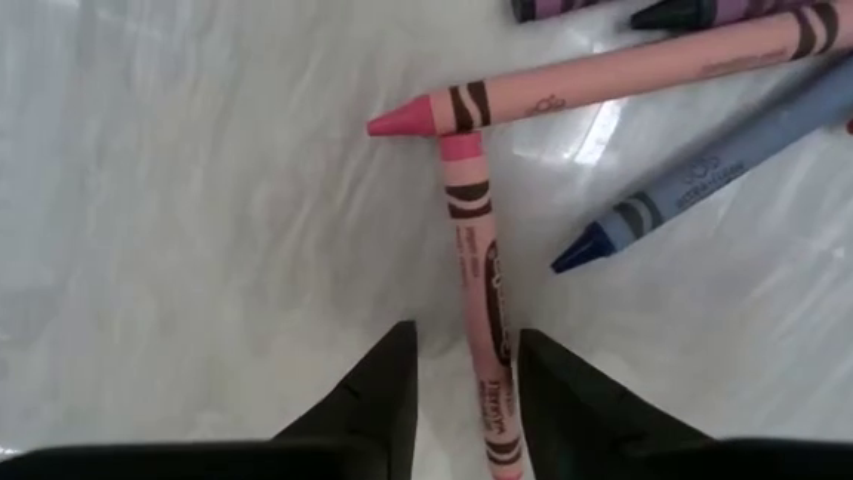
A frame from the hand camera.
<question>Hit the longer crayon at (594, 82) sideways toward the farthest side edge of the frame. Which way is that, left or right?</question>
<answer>left</answer>
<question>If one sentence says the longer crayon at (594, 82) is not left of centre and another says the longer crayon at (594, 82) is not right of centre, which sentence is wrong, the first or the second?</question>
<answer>the second</answer>
